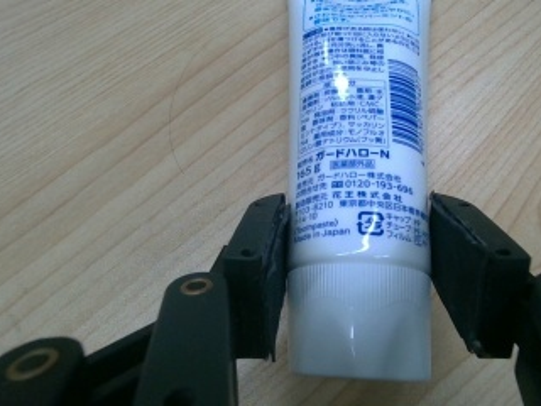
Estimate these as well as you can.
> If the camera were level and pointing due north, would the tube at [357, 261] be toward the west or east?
East
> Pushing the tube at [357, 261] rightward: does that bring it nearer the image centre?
No
